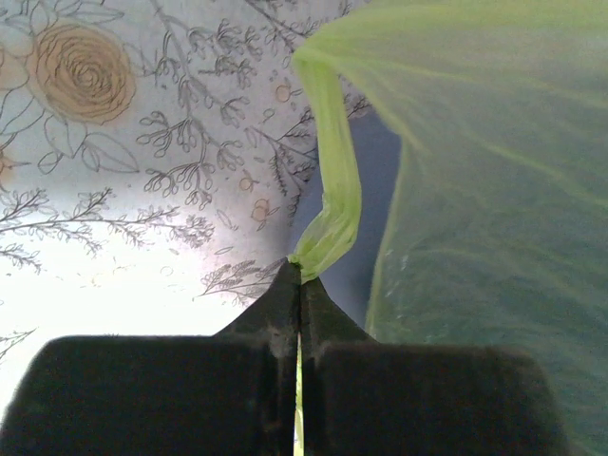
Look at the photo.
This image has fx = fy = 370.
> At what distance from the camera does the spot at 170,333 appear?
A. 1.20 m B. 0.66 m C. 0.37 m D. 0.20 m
D
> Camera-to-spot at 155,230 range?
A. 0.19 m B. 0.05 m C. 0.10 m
A
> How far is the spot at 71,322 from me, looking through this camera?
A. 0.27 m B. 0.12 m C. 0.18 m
C
